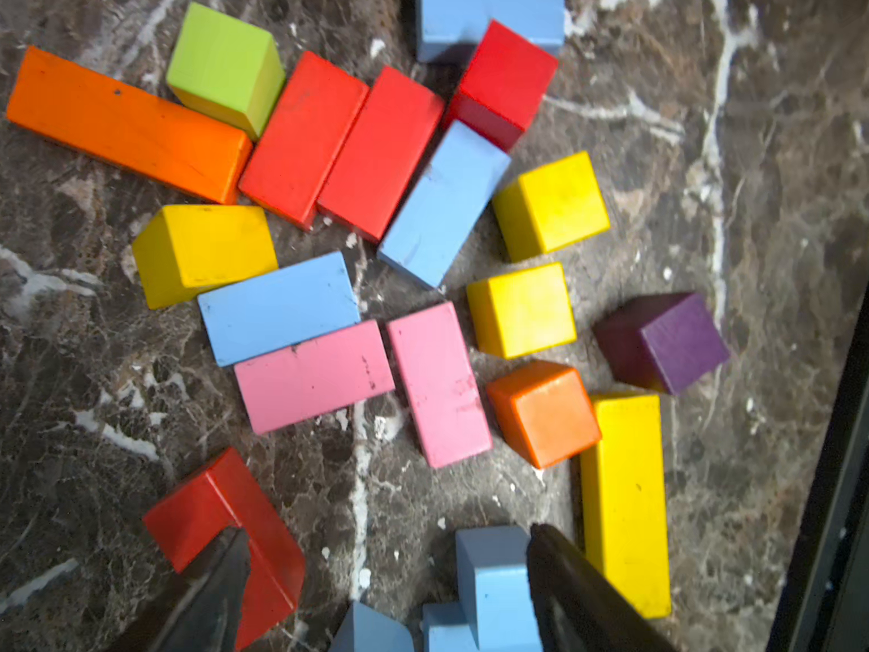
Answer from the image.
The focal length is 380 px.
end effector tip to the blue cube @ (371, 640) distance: 3.5 in
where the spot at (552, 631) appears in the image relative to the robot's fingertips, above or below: below
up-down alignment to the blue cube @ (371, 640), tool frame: 3.4 in down
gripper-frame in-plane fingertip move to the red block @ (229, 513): 2.2 in left, then 1.2 in down
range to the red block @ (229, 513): 5.4 in
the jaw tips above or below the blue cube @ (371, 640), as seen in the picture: above
